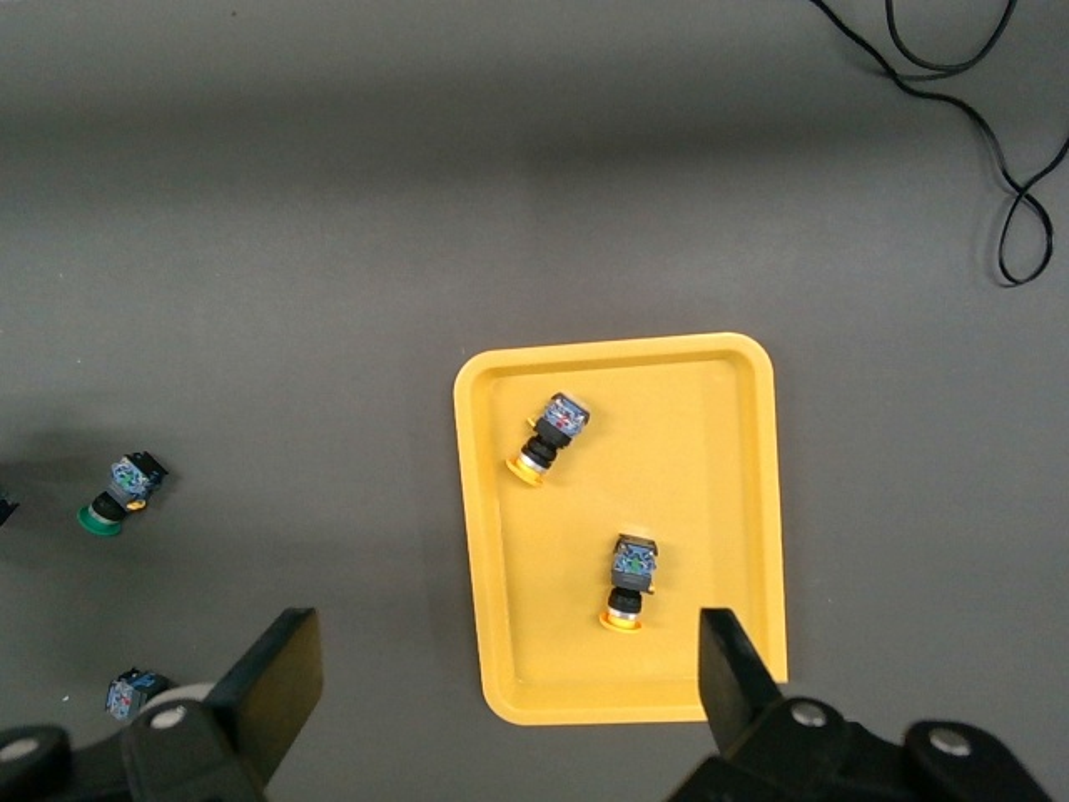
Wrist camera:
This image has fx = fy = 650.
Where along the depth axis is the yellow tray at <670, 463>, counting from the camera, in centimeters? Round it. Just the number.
56
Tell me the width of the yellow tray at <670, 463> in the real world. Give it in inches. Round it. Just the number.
10
